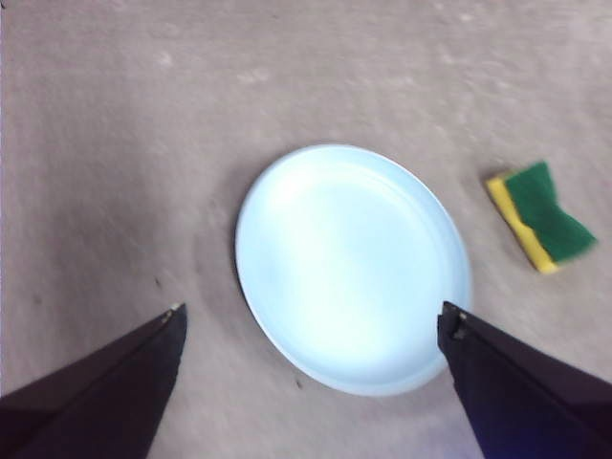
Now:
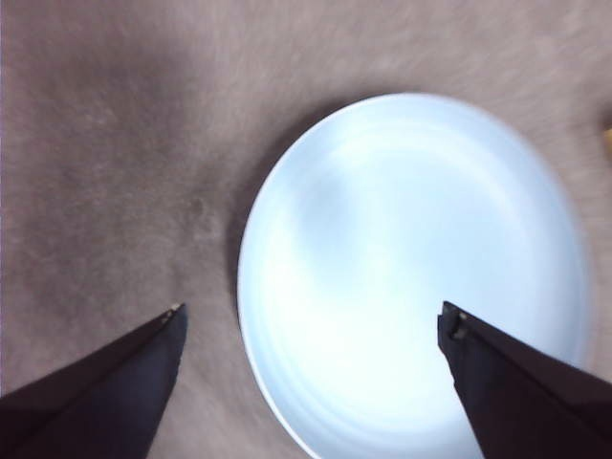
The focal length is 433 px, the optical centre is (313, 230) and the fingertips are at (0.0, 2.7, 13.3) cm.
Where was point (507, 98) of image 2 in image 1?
[416, 160]
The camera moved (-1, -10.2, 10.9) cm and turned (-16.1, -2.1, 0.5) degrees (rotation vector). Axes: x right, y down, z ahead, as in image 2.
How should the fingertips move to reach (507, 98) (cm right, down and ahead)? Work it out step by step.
Same point in image 1: (416, 160)
Lens distortion: small
Without the rotation = (416, 160) rotated by (16.1, 2.1, -0.5) degrees = (442, 23)
Disparity in y = 23 - 98 = -75 px
Pixels from centre = 23 - 230 = -207 px
Depth = (focal length * move down - pixels from centre * move ahead) / disparity = (433 * (-10.2) - (-207) * 10.9) / (-75) = (-4416.6 - (-2256.3)) / (-75) = -2160.3 / (-75) = 28.8 cm
Right of the camera = (x - centre x) * depth / focal length = (507 - 313) * 28.8 / 433 = 12.9 cm
Down from the camera = (y - centre y) * depth / focal length = (98 - 230) * 28.8 / 433 = -8.8 cm
Offset = (right, down, depth) - fingertips = (12.9, -8.8, 28.8) - (0.0, 2.7, 13.3) = (12.9, -11.5, 15.5) cm
Between the fingers? no
